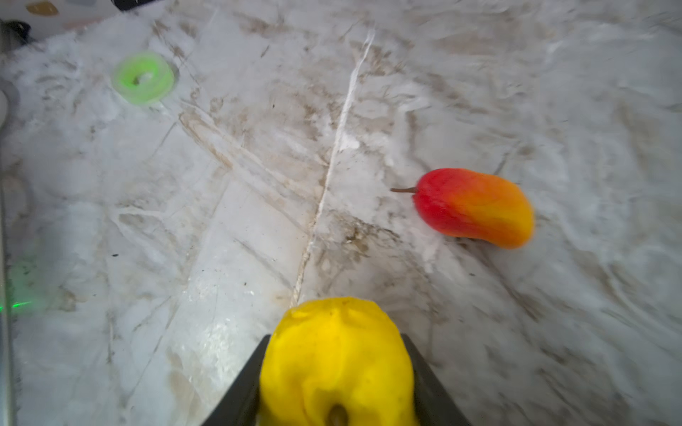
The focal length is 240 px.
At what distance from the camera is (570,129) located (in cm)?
21.4

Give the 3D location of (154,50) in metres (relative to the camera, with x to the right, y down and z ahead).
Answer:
(-0.187, -0.154, 0.248)

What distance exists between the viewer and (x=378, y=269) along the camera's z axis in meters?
0.178

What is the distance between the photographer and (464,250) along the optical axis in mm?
182

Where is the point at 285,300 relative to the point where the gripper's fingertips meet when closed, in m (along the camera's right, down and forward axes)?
(-0.034, 0.011, 0.077)

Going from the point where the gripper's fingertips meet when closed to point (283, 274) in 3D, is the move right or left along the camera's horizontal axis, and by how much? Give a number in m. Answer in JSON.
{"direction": "left", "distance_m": 0.037}

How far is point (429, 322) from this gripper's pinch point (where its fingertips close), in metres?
0.101

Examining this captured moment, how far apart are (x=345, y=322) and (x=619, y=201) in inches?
10.13

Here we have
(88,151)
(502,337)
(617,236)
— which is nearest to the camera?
(502,337)

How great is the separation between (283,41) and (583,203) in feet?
1.003

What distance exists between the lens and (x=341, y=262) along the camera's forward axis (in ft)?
0.590

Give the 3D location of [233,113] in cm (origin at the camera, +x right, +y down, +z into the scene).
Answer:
(-9.5, -8.3, 22.3)

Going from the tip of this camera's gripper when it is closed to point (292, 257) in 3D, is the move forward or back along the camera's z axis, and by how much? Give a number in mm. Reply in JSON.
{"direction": "forward", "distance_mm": 87}

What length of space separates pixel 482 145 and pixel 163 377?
29.3cm

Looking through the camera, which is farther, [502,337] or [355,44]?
[355,44]

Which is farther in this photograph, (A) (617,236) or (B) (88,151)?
(B) (88,151)

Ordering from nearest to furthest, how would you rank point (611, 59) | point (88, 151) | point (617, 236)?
point (617, 236), point (88, 151), point (611, 59)

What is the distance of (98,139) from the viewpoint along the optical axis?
0.706 ft

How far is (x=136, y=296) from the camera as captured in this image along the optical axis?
0.173 m

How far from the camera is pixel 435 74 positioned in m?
0.235

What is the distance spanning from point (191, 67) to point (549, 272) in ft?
1.168

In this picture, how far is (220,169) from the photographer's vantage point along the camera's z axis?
8.06 inches

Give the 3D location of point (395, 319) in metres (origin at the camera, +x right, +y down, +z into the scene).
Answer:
(0.042, 0.073, 0.167)

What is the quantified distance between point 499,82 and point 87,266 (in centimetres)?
38.2

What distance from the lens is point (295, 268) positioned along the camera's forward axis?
179 millimetres

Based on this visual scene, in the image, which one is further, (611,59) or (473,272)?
(611,59)

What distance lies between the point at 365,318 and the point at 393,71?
0.229 m
